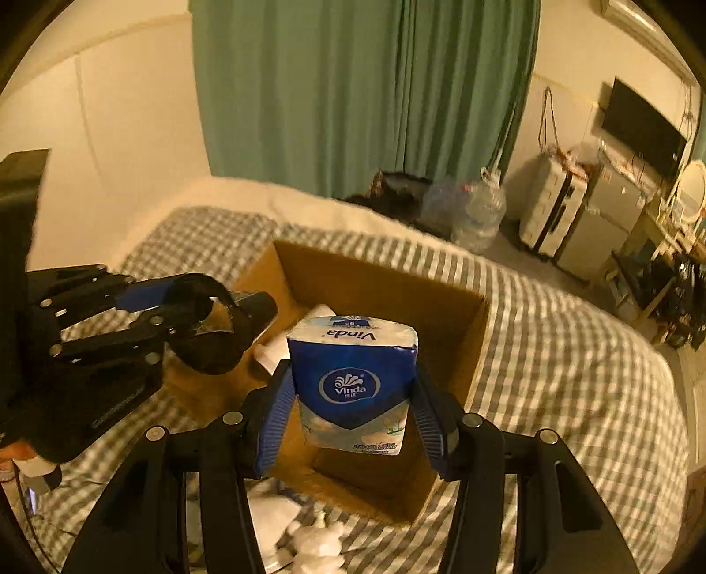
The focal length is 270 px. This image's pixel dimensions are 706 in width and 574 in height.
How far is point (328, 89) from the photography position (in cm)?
93.5

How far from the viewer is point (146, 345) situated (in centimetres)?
10.3

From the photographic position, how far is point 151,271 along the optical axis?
0.362 meters

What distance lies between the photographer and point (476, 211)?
4.020ft

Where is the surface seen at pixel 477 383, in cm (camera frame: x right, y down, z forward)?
(13.4, 9.6, 25.3)

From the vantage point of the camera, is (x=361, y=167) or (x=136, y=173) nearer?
(x=136, y=173)

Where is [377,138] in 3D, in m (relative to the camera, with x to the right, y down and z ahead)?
(0.165, -0.943, 1.478)

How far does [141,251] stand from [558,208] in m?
1.741

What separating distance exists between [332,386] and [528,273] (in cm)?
156.5

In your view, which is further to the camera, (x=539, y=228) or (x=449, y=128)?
(x=449, y=128)

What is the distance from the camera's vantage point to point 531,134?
1.197 meters

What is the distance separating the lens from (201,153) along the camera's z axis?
617mm

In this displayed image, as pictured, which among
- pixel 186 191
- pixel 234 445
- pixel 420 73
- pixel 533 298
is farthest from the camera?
pixel 420 73

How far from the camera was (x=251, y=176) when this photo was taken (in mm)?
868

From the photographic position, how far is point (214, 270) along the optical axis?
0.365 meters

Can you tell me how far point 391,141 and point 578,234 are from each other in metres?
1.326

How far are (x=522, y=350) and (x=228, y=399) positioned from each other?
316 mm

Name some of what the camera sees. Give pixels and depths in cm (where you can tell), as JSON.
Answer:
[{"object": "large clear water bottle", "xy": [481, 212]}, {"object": "cardboard box", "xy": [380, 278], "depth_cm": 23.7}]
